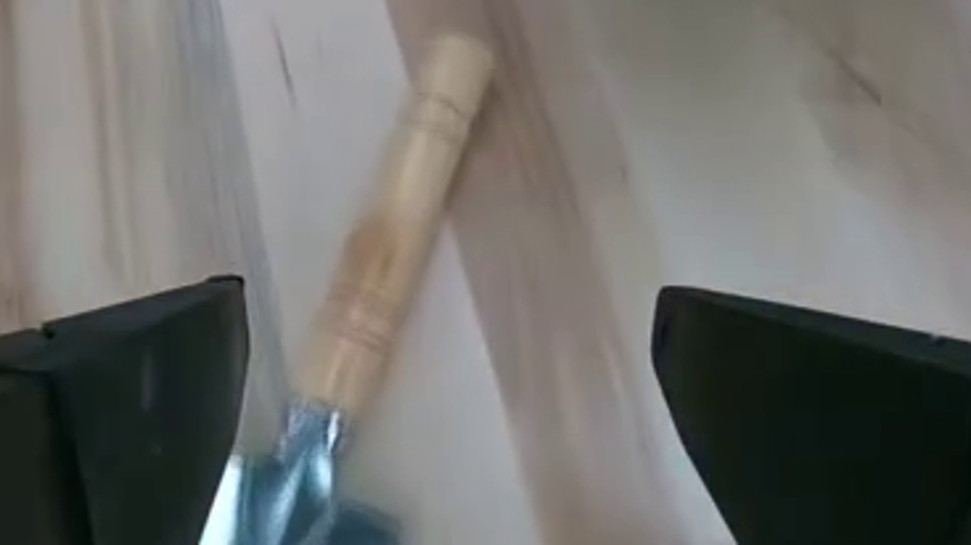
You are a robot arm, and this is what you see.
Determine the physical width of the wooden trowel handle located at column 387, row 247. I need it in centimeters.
1.8

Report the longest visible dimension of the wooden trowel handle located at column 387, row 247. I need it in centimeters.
9.3

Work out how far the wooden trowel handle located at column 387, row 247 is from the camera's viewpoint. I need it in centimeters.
19.8

